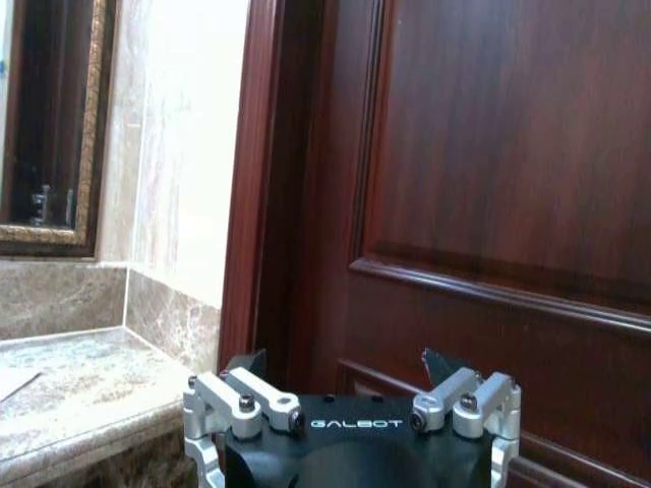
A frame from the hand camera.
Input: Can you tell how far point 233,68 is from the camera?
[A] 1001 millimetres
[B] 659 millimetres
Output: B
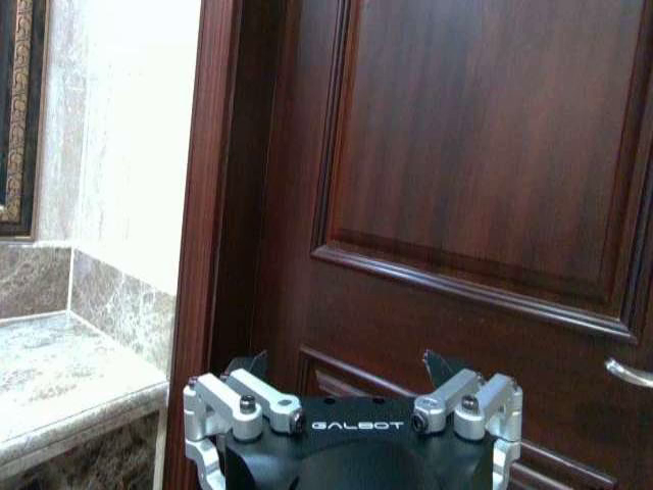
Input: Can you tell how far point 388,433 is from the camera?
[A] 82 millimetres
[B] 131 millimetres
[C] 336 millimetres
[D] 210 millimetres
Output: B
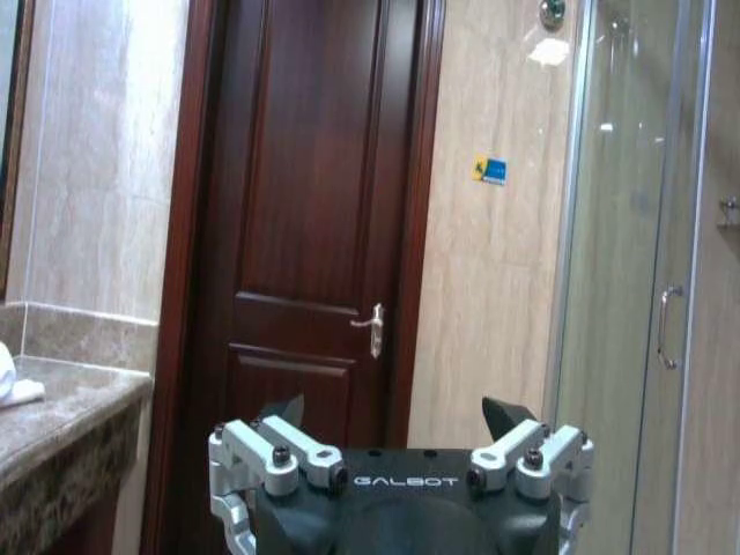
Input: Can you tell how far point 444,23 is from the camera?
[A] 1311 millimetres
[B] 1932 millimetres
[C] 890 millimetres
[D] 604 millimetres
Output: A
